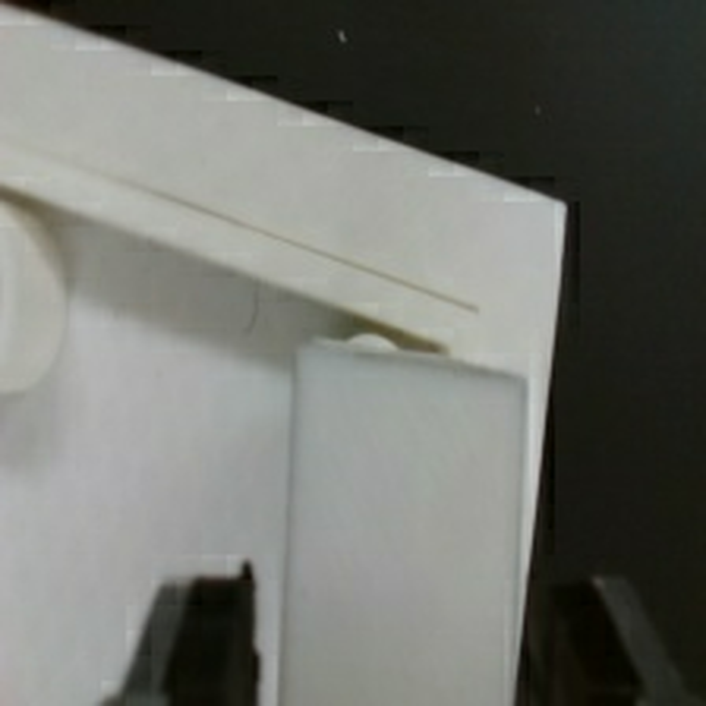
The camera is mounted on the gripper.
Prompt: Relative to the spot at pixel (543, 401), how far back does the spot at pixel (502, 115) sit? A rough figure will do.
Response: About 3 cm.

Prompt: Checking: how far is the spot at pixel (294, 641) from the spot at pixel (483, 108)? A rough figure will do.
Response: About 13 cm.

Prompt: camera to the spot at pixel (613, 212) distance pls
A rough figure will do.
Response: About 16 cm.

Prompt: Can you tell how far the spot at pixel (294, 641) is from the camera? A rough figure will do.
Response: About 6 cm.

Prompt: How far is it from the spot at pixel (411, 663) over to the spot at pixel (502, 115)? A rough figure will do.
Response: About 12 cm.

Prompt: Does the spot at pixel (531, 423) lie farther from the camera than the spot at pixel (483, 108)? (yes/no)
Response: No.

Prompt: What's the 3D distance the spot at pixel (613, 212) to the spot at pixel (531, 423)? A rough figure will do.
Response: About 6 cm.

